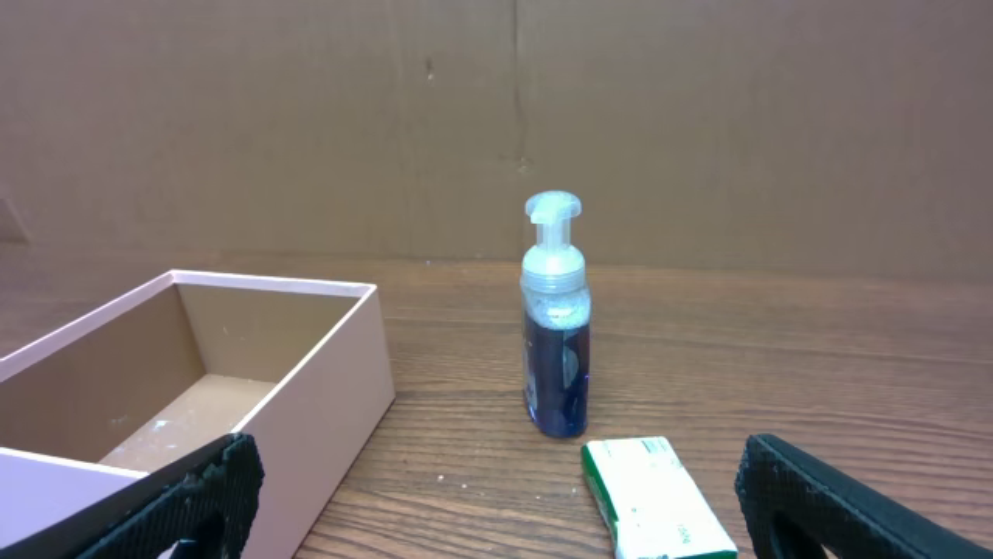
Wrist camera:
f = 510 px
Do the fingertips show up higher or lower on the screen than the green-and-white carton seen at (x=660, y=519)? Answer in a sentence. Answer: In the picture, the fingertips appear higher than the green-and-white carton seen at (x=660, y=519).
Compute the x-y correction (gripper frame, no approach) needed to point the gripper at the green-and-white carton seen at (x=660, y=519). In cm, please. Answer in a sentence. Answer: To center the green-and-white carton seen at (x=660, y=519) on the tool axis, the gripper moves 8.7 centimetres to the right and 15.1 centimetres down.
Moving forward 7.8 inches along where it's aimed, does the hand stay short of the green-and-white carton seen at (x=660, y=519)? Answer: no
